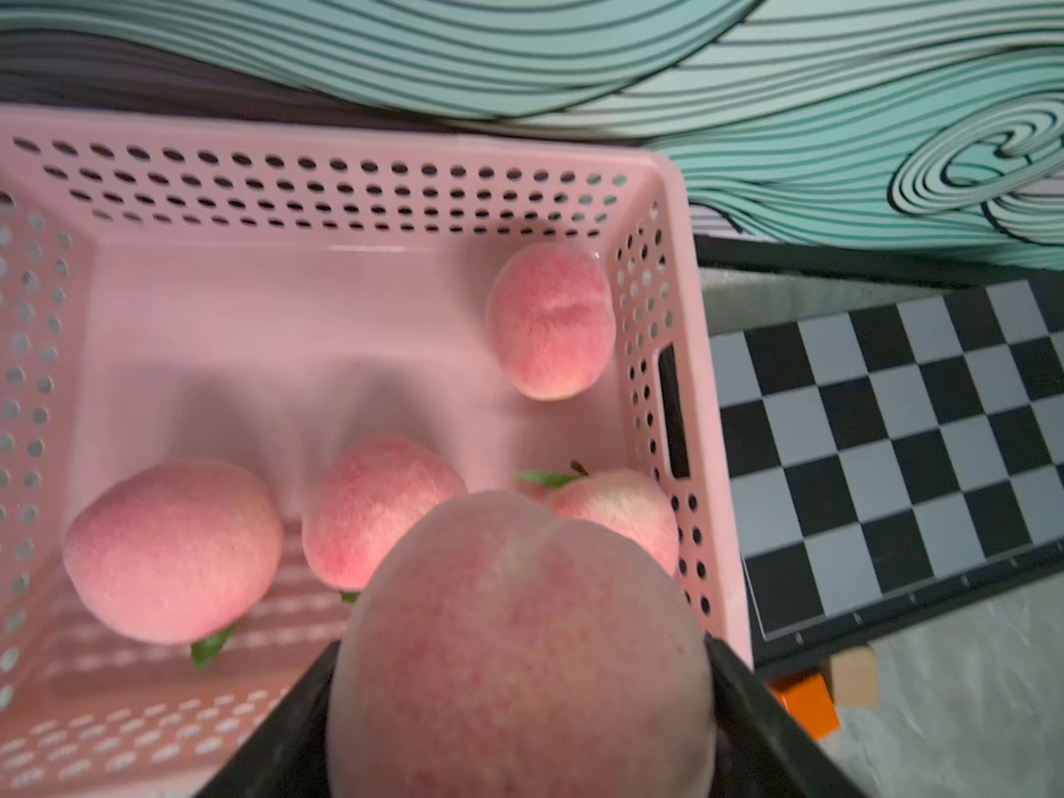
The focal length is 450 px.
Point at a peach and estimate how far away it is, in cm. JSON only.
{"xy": [520, 677], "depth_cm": 6.3}
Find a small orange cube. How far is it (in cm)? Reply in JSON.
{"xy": [799, 691], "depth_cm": 25.0}
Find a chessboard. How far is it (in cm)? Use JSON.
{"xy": [945, 450], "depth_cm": 28.2}
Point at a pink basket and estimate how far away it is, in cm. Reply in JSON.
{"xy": [169, 286], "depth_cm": 26.0}
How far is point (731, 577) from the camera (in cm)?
19.8
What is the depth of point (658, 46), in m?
0.222
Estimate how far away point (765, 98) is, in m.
0.248
